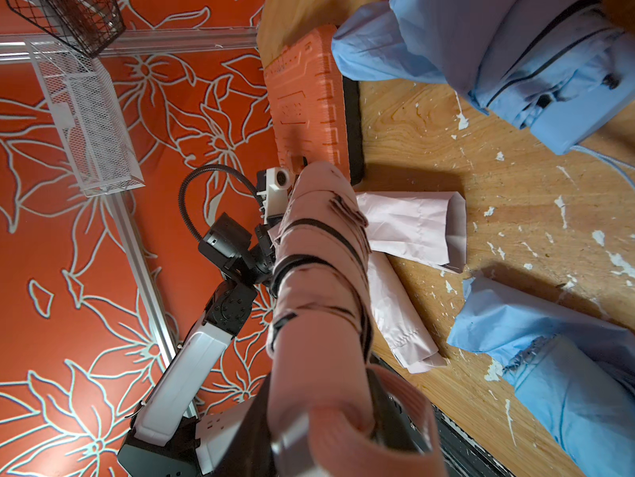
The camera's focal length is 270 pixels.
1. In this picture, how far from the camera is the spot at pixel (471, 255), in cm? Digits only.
26.0
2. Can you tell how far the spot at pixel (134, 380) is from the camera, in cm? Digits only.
69.8
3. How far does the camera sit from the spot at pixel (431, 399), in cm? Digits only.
39.5
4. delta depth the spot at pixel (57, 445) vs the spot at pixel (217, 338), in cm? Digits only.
23.0
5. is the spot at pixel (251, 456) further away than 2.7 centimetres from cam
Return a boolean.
True
